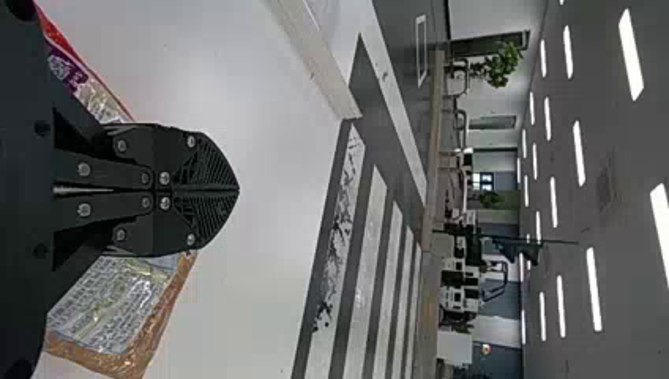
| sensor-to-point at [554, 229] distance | 7.9 m |
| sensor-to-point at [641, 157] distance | 3.9 m |
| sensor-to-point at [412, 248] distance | 5.5 m |
